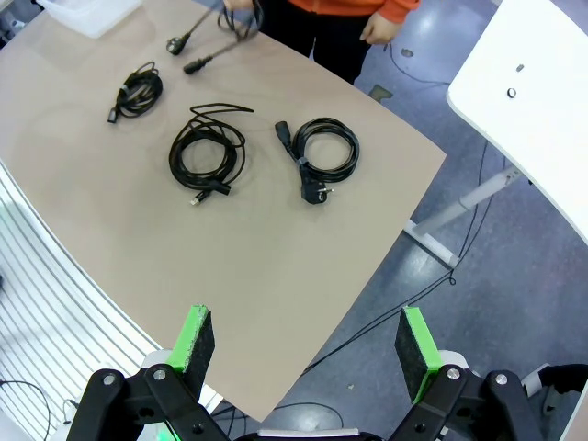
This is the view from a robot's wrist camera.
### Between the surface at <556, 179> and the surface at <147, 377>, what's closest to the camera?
The surface at <147, 377>

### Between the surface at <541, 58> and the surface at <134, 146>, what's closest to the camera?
The surface at <134, 146>

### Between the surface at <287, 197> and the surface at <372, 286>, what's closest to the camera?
The surface at <287, 197>

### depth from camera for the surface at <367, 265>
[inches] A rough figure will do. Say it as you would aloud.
Twenty-one inches

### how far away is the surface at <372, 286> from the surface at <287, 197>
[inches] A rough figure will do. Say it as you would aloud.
Forty inches

